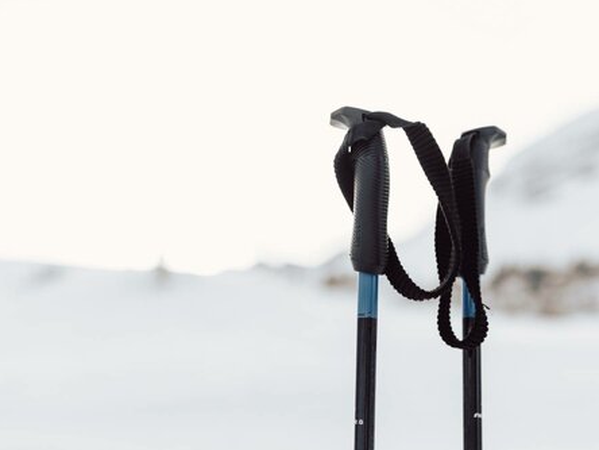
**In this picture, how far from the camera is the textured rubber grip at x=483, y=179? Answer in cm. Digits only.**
127.1

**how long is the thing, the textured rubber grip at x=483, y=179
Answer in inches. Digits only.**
5.2

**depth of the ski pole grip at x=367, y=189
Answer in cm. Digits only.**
122.1

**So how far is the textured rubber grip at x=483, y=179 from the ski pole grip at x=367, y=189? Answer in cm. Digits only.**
12.0

